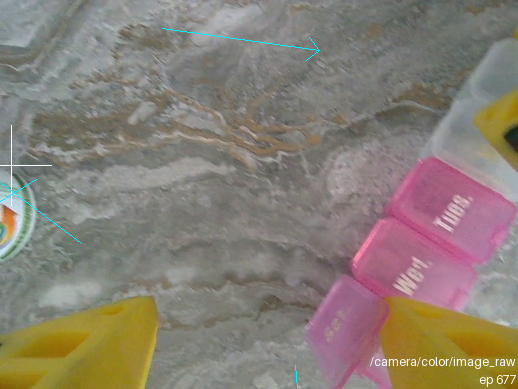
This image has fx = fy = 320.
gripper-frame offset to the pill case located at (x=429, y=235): Right 6 cm / up 1 cm / forward 3 cm
